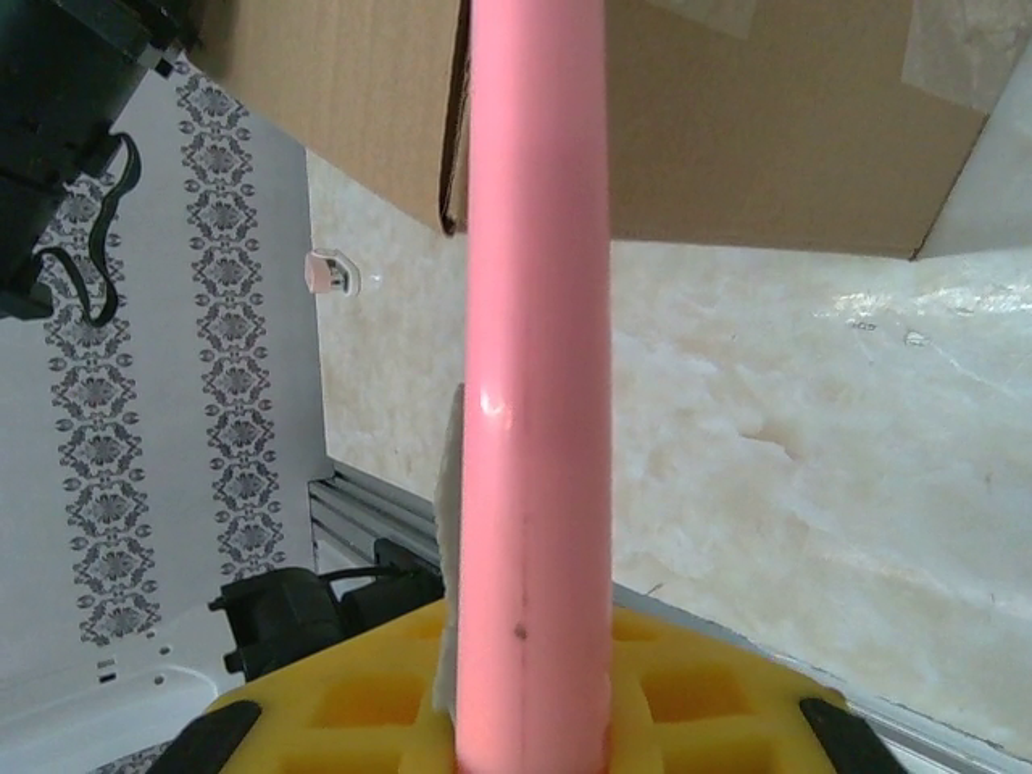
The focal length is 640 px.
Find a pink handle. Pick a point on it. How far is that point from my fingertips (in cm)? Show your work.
Where the fingertips would meet: at (520, 633), depth ≈ 9.3 cm
Pink handle: at (536, 605), depth ≈ 5.2 cm
Forward = object depth - fingertip depth = 5.2 - 9.3 = -4.1 cm
Right of the fingertips ≈ 0.1 cm
Down from the fingertips ≈ -1.8 cm
Straight-line distance = √(forward² + right² + down²) = √((-4.1)² + 0.1² + (-1.8)²) = 4.5 cm
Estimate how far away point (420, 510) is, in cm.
51.7
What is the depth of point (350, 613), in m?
0.438
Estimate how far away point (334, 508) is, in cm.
68.3
